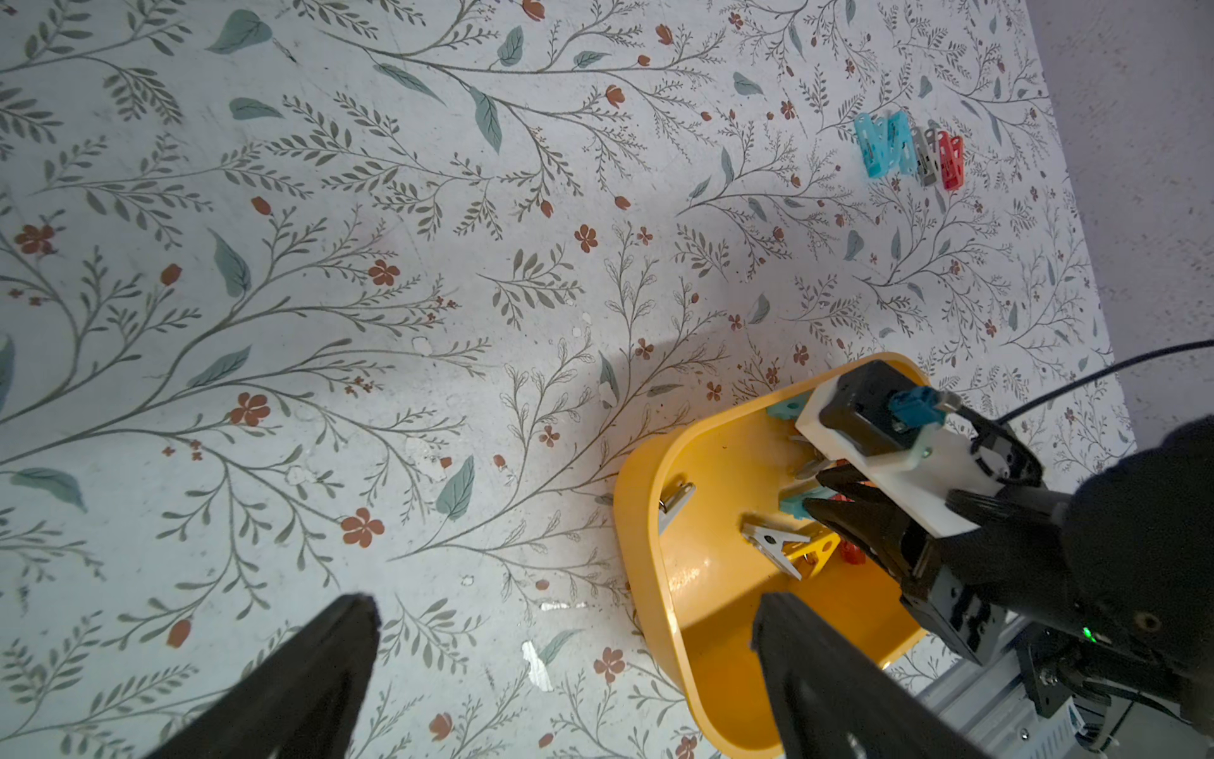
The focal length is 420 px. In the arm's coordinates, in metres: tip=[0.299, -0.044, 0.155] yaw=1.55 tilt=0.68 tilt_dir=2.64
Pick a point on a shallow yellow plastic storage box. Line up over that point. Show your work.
Shallow yellow plastic storage box: at (702, 575)
Going straight down, the gripper lands at: (485, 504)
Gap right in the picture ≈ 0.143 m
Gap up in the picture ≈ -0.051 m
Picture right, in the arm's axes = (cos(yaw), sin(yaw)) = (cos(1.55), sin(1.55)) = (0.021, 1.000)
Picture up, in the arm's axes = (-sin(yaw), cos(yaw)) = (-1.000, 0.021)
Move = gap right · picture right + gap up · picture up = 0.143 · (0.021, 1.000) + (-0.051) · (-1.000, 0.021) = (0.054, 0.142) m
New position = tip + move = (0.299, -0.044) + (0.054, 0.142) = (0.353, 0.098) m
Distance to move = √(0.054² + 0.142²) = 0.152 m
Lined up before moving (within 0.02 m)? 0.152 ≥ 0.02, so no
